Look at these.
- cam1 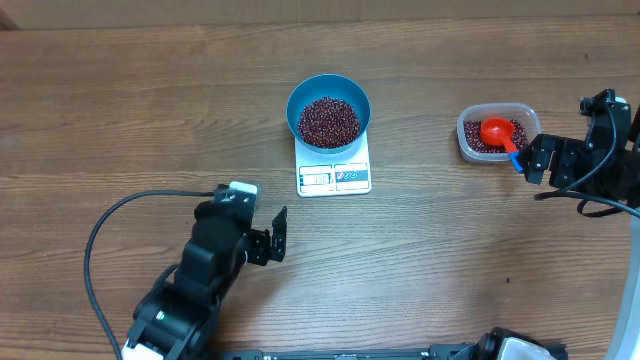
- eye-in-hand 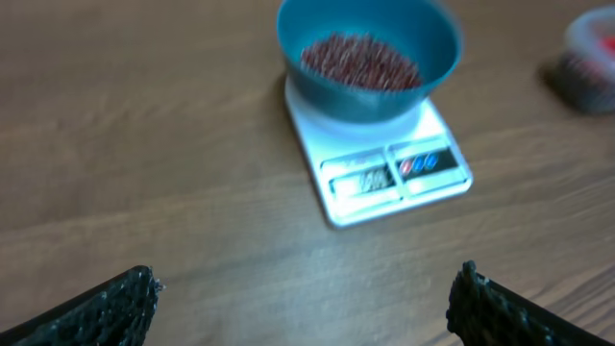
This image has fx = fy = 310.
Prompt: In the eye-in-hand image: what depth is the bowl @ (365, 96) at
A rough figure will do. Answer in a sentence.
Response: The bowl @ (365, 96) is at a depth of 240 mm.

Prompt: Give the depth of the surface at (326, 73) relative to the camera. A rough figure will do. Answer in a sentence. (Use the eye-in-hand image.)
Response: Judging by eye, the surface at (326, 73) is 321 mm from the camera.

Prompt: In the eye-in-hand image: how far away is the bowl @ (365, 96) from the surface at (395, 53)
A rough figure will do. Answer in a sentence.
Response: The distance of the surface at (395, 53) from the bowl @ (365, 96) is about 136 mm.

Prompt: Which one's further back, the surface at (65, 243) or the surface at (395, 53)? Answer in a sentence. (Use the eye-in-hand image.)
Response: Out of the surface at (65, 243) and the surface at (395, 53), the one further from the camera is the surface at (395, 53).

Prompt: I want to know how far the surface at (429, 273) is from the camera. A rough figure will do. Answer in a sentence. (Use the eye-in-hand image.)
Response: From the lens, the surface at (429, 273) is about 276 mm away.

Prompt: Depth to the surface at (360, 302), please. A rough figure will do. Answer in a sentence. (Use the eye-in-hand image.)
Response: The distance from the camera to the surface at (360, 302) is 260 mm.

